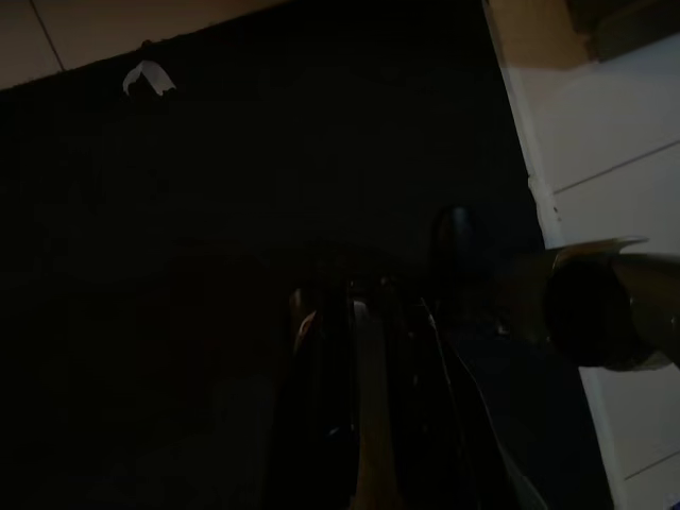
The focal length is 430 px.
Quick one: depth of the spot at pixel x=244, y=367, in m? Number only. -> 0.637
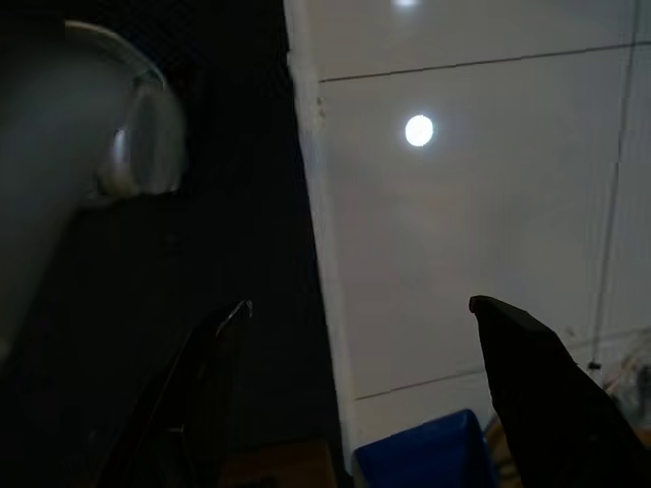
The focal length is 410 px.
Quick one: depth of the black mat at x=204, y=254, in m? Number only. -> 0.641
